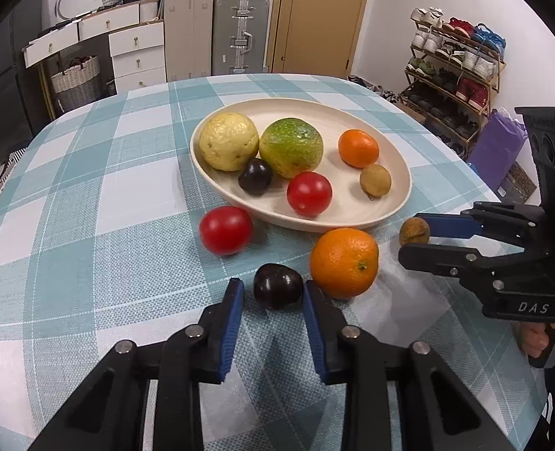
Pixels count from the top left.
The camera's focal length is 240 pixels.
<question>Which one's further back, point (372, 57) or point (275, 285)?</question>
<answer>Point (372, 57)</answer>
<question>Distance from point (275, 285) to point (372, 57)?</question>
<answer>2.476 metres</answer>
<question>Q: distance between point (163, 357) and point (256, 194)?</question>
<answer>0.133 metres</answer>
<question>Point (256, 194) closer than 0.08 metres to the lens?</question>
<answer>No</answer>
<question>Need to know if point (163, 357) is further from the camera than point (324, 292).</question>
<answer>No</answer>
